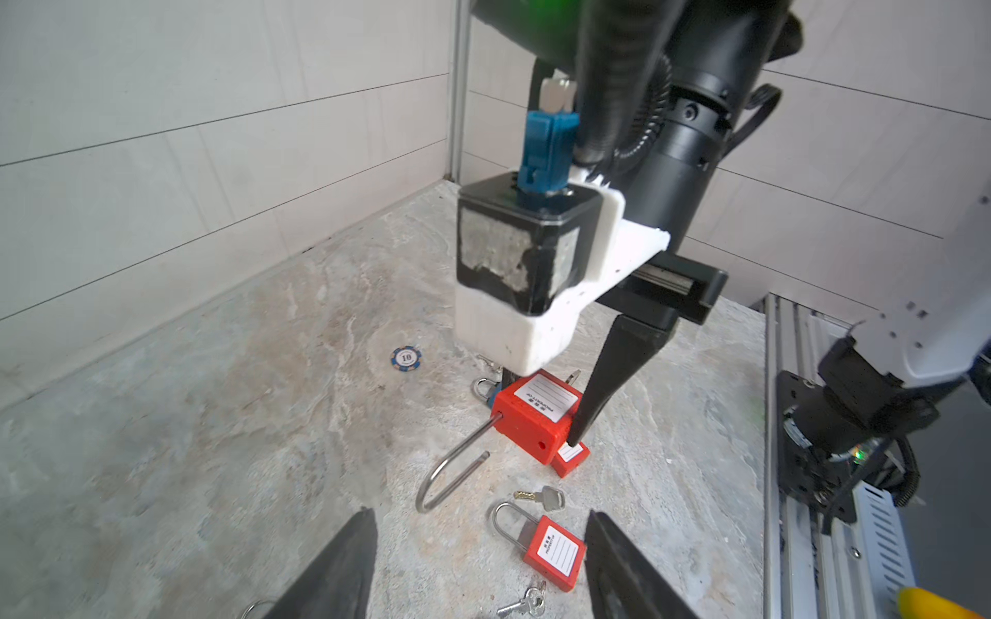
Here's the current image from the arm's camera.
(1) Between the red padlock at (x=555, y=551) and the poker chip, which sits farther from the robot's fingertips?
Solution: the poker chip
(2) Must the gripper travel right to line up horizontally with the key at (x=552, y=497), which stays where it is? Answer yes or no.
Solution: yes
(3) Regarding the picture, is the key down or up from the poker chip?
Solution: down
